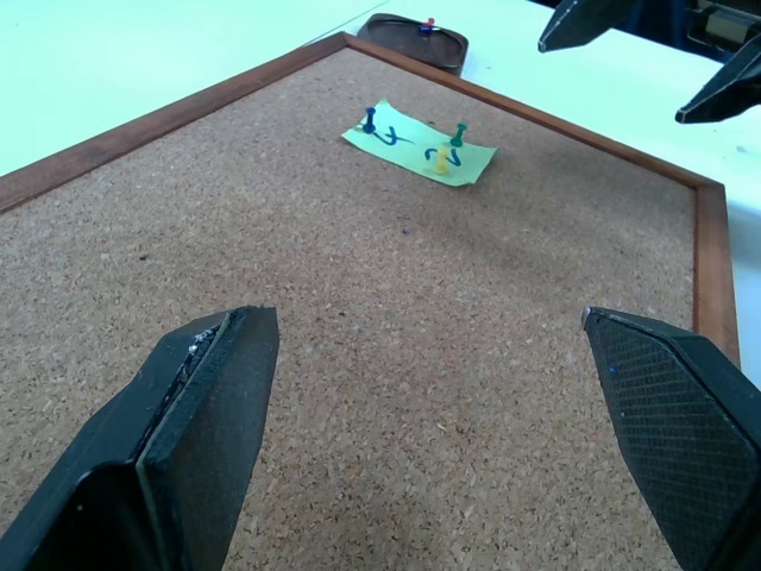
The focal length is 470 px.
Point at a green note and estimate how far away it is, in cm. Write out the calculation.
Location: (402, 142)
Edge pixels: (375, 125), (482, 172)
Span in pixels = √((482 - 375)² + (172 - 125)²) = 117 px
True span ≈ 6.7 cm
Depth = focal length × true span / span in pixels = 470 × 6.7 / 117 = 26.9 cm
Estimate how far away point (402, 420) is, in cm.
14.9
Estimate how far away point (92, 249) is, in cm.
17.2
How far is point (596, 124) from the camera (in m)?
0.35
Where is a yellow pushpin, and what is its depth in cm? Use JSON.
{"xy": [442, 151], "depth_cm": 26.6}
